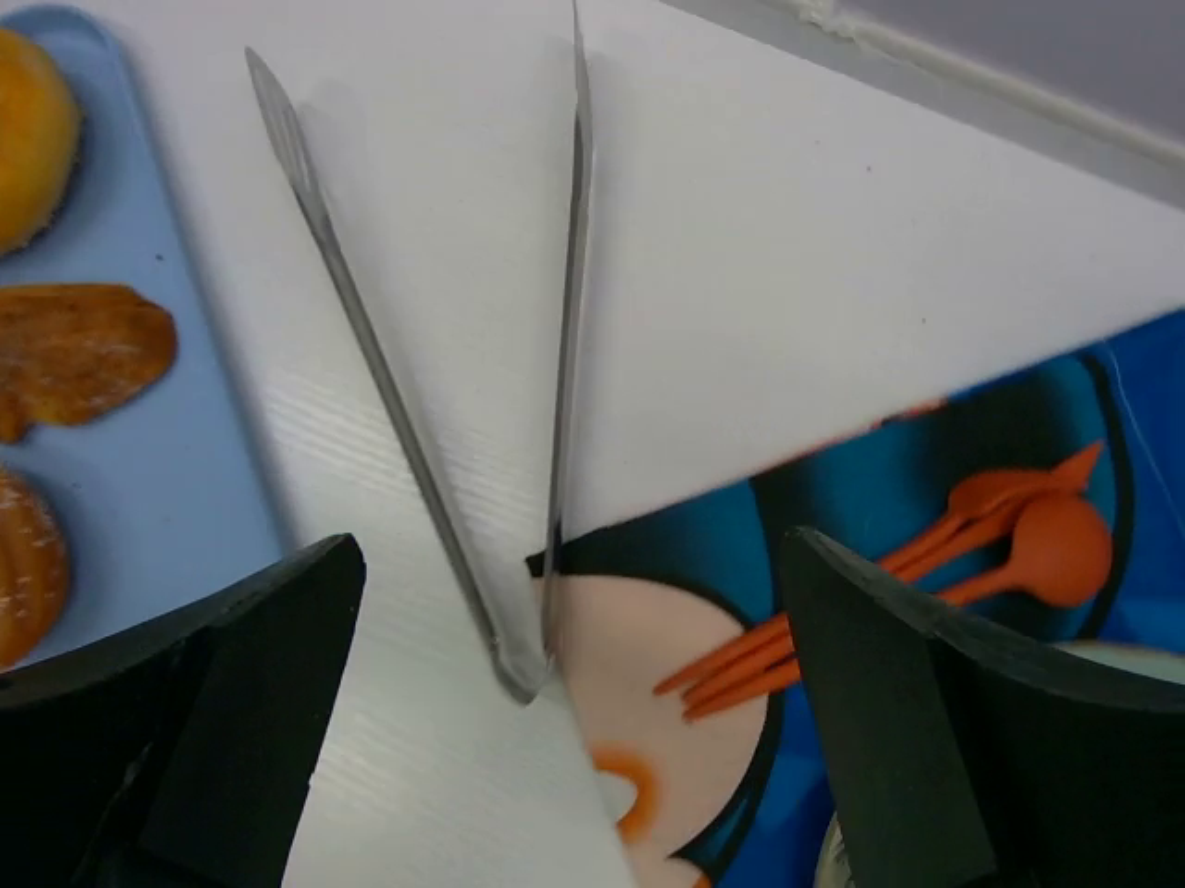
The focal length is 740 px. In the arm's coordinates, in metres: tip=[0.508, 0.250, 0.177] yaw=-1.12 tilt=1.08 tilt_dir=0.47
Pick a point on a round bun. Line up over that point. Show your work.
Round bun: pixel (39, 111)
Going straight down, the gripper lands at: (599, 570)
Error right in the picture ≈ -0.212 m
Error up in the picture ≈ 0.176 m
Picture right, in the arm's axes = (cos(yaw), sin(yaw)) = (cos(-1.12), sin(-1.12)) = (0.436, -0.900)
Picture up, in the arm's axes = (-sin(yaw), cos(yaw)) = (0.900, 0.436)
Move = error right * picture right + error up * picture up = -0.212 * (0.436, -0.900) + 0.176 * (0.900, 0.436) = (0.066, 0.268) m
Target = tip + move = (0.508, 0.250) + (0.066, 0.268) = (0.574, 0.518) m
Length of the move = sqrt(0.066^2 + 0.268^2) = 0.276 m
Lined up before the move (within 0.02 m)? 0.276 >= 0.02, so no
